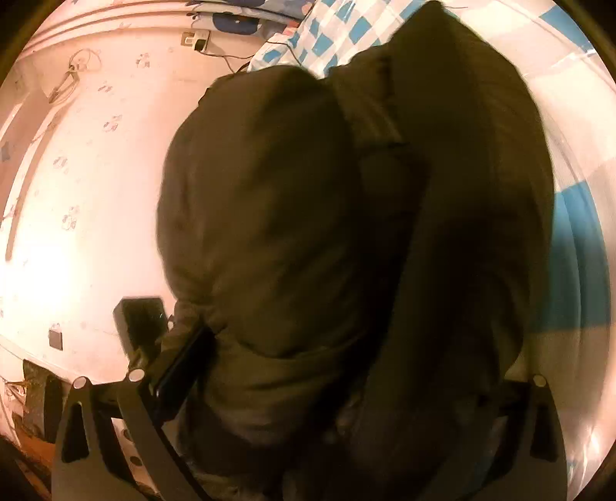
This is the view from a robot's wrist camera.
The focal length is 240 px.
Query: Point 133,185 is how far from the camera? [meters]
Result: 0.791
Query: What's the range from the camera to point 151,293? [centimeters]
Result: 78.0
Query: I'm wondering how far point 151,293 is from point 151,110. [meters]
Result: 0.918
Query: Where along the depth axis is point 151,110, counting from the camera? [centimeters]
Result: 83.8
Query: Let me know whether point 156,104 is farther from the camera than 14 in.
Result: Yes.
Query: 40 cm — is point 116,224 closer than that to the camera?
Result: No.
